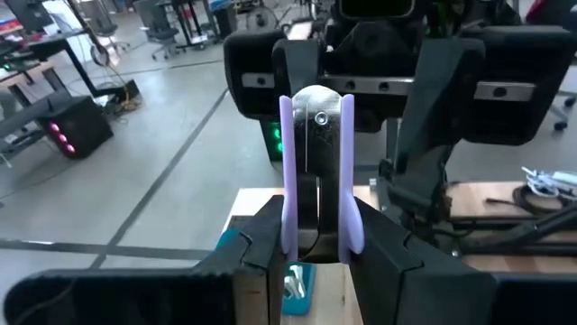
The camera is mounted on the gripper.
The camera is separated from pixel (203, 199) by 206 cm.
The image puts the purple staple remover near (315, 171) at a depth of 9 cm.
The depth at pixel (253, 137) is 258 cm.
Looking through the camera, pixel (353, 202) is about 9 cm away.
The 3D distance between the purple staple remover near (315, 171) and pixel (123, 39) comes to 636 cm.
